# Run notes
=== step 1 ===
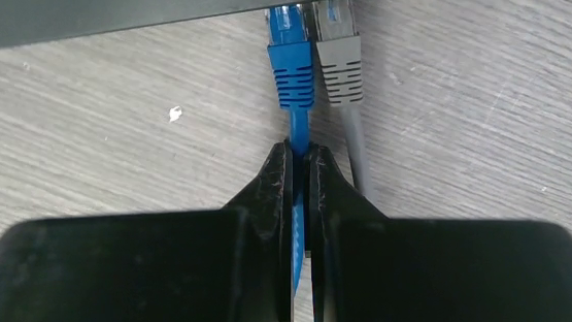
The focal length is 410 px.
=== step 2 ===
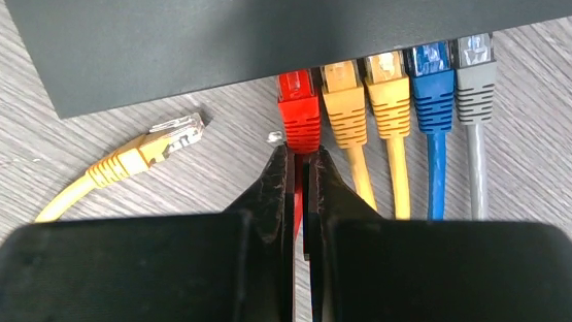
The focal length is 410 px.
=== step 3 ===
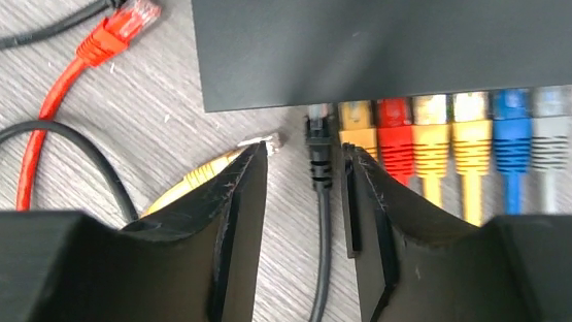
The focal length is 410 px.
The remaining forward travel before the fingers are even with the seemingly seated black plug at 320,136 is 1.5 centimeters.
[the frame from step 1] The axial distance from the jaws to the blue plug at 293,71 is 0.7 centimeters.
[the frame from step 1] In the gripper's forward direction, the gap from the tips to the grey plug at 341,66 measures 0.7 centimeters.
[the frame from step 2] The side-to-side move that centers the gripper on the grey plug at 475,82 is 5.5 centimeters right.
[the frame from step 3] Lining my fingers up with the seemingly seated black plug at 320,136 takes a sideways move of 0.6 centimeters right.
